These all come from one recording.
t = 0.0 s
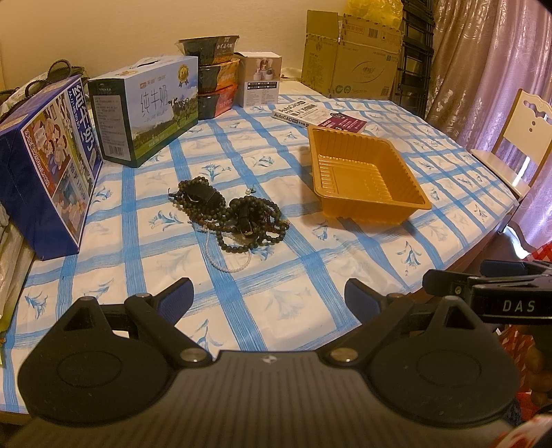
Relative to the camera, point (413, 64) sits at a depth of 1469 mm.
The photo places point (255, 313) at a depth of 295 mm.
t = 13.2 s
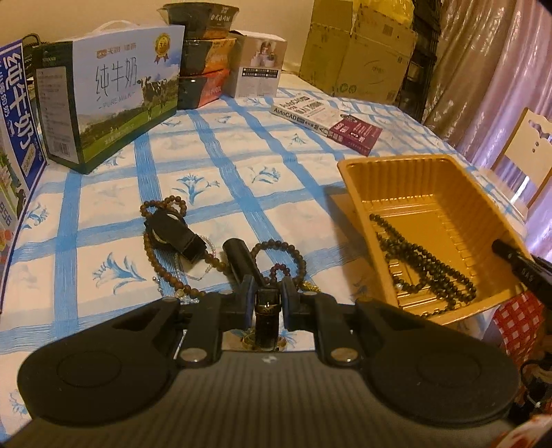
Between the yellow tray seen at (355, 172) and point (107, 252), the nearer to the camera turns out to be point (107, 252).
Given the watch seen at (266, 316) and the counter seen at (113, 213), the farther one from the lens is the counter.
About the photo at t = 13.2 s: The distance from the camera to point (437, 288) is 250 mm.
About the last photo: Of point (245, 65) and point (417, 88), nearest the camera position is point (245, 65).
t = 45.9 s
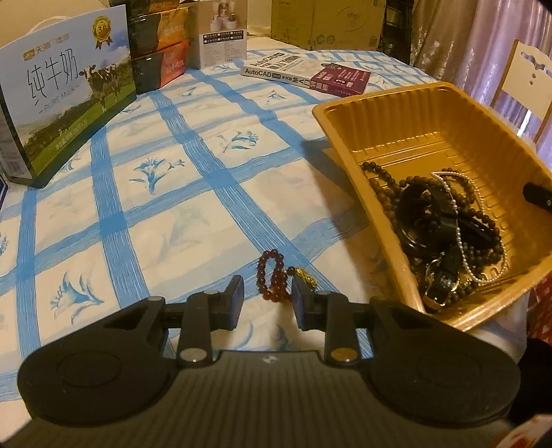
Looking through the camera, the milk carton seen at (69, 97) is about 249 mm away.
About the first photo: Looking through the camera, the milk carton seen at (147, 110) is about 468 mm away.
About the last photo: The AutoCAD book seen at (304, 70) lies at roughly 477 mm from the camera.
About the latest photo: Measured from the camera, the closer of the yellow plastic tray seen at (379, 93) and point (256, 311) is point (256, 311).
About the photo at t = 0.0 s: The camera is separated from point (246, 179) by 498 mm.
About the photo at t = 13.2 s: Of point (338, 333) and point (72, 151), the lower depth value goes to point (338, 333).
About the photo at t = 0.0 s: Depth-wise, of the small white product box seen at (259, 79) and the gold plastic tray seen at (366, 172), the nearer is the gold plastic tray.
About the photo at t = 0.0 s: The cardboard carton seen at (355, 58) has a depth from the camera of 922 mm.
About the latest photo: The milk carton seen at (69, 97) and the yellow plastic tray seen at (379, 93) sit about 419 mm from each other.
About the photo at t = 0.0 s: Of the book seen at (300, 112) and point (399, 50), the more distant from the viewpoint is point (399, 50).
